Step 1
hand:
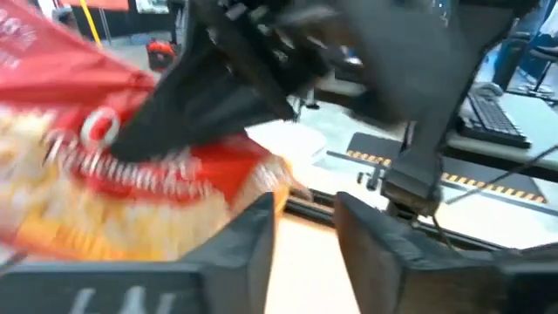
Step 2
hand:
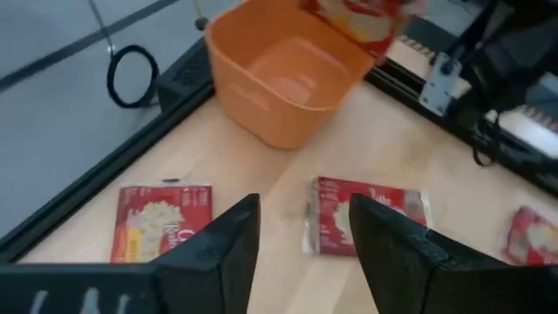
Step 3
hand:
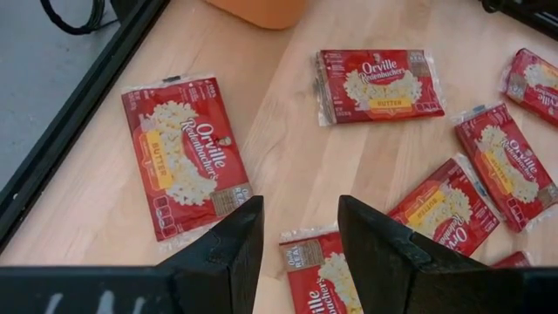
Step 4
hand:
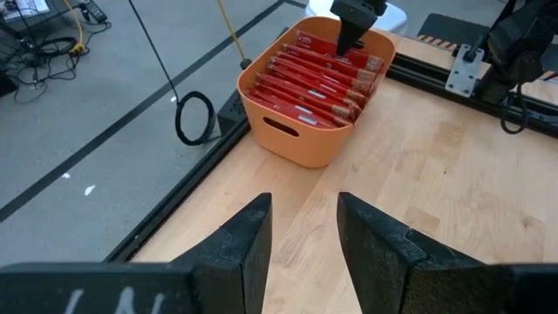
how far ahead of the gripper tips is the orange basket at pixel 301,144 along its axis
approx. 301 mm
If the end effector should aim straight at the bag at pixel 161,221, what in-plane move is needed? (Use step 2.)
left by 142 mm, down by 115 mm
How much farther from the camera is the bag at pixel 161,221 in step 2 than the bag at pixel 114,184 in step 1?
181 mm
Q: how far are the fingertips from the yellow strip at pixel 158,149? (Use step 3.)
approx. 228 mm
